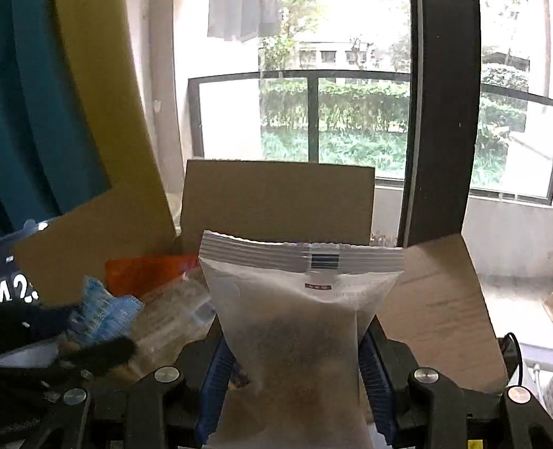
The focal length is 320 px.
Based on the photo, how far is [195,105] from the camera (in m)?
1.940

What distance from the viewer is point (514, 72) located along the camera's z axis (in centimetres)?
134.9

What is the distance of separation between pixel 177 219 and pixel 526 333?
5.579 ft

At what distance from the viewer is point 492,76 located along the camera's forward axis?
1.411 meters

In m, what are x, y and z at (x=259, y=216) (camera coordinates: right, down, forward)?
(-0.023, -0.011, 0.424)

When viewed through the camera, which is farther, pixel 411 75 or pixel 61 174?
pixel 61 174

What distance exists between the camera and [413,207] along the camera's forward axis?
13.75 inches

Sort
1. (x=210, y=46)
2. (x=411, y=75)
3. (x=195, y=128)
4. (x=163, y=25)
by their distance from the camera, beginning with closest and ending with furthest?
(x=411, y=75) → (x=163, y=25) → (x=210, y=46) → (x=195, y=128)

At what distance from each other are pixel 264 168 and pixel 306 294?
34.4cm

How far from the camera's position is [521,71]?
133.1 centimetres

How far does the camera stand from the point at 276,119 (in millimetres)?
1855

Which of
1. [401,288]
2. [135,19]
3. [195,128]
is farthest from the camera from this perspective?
[195,128]

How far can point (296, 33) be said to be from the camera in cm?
159.4

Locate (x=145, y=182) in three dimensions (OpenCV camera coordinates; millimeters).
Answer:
(-179, -58, 412)

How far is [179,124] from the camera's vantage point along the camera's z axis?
186.8cm

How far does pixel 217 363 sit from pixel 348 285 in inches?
1.88

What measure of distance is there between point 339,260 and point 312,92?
1.791 m

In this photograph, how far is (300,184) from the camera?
0.414 metres

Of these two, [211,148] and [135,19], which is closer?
[135,19]

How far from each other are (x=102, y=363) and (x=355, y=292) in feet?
0.493

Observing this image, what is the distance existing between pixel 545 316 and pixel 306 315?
1949mm

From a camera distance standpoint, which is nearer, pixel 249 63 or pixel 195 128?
pixel 249 63

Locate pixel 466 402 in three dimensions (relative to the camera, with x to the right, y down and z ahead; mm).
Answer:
(49, 47, 64)
